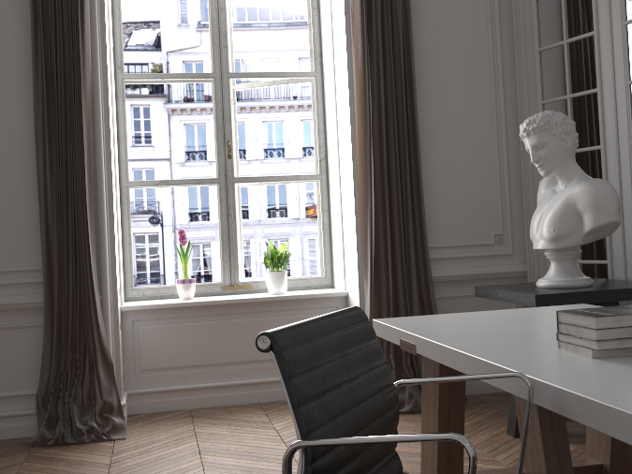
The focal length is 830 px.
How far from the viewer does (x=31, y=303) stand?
15.8ft

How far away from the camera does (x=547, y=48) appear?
510 cm

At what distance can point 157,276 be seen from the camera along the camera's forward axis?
846 cm

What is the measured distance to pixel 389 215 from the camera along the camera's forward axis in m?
5.18

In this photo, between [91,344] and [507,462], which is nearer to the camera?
[507,462]

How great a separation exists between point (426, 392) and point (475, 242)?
2650 millimetres

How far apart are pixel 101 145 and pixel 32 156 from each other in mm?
406

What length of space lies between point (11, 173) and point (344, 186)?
2.07 meters

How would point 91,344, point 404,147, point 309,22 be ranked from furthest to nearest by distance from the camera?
point 309,22, point 404,147, point 91,344

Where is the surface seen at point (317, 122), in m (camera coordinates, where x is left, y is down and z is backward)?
(-0.01, -0.82, -5.87)

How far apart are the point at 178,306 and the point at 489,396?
206 cm

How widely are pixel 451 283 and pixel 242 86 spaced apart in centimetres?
220

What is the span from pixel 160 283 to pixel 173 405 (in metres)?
3.25

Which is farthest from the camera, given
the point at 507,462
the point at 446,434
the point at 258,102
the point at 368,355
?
the point at 258,102

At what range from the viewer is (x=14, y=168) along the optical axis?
4841 millimetres

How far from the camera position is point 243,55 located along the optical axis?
8.65m

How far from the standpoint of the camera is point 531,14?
523 cm

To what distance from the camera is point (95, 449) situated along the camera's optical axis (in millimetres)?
4464

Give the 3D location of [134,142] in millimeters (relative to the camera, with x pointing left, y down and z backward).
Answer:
(1848, -958, -8402)

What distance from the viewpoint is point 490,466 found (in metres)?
3.77

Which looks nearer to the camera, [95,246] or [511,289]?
[511,289]

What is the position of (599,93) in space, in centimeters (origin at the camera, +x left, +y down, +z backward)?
(-164, -83, -474)
